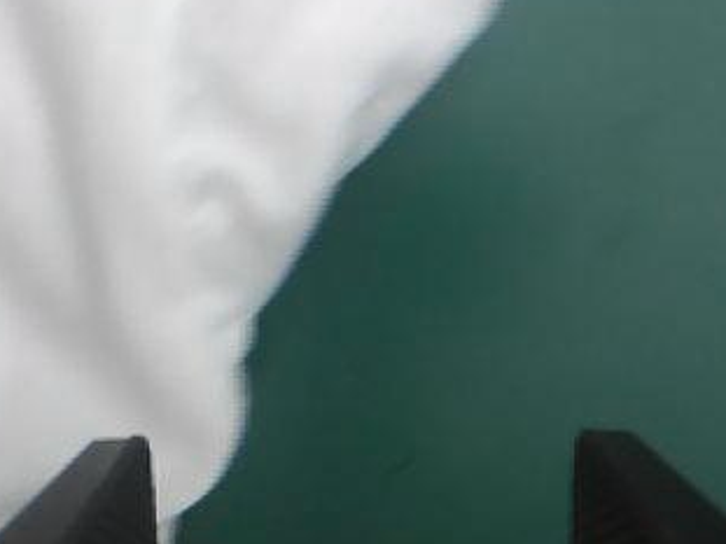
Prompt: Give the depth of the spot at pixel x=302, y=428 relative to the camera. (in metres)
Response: 0.24

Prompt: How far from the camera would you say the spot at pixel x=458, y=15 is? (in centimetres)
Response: 21

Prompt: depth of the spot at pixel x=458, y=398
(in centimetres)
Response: 24

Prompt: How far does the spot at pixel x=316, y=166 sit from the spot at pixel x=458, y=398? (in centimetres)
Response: 6

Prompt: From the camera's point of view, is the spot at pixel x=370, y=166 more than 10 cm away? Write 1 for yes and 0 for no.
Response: 1

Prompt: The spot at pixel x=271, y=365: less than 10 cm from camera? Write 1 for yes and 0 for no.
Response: 0

